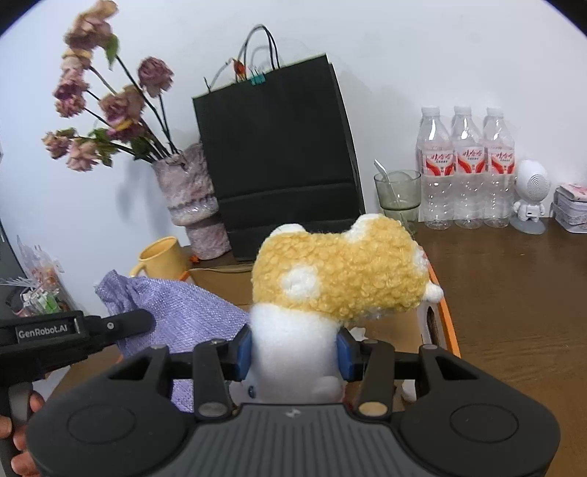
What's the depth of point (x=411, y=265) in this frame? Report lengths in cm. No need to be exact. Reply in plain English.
Point (x=411, y=265) lies at roughly 12 cm from the camera.

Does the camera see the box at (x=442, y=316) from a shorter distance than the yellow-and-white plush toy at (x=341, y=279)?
No.

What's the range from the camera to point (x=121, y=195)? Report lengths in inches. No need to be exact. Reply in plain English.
Point (x=121, y=195) lies at roughly 28 in from the camera.

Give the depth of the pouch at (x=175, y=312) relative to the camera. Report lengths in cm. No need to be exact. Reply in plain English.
The distance from the camera to the pouch at (x=175, y=312) is 20 cm.

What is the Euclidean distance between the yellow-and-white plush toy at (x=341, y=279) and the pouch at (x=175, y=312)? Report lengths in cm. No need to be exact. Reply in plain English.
Measured in 3D, the distance from the yellow-and-white plush toy at (x=341, y=279) to the pouch at (x=175, y=312) is 14 cm.

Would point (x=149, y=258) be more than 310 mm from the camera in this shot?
Yes.

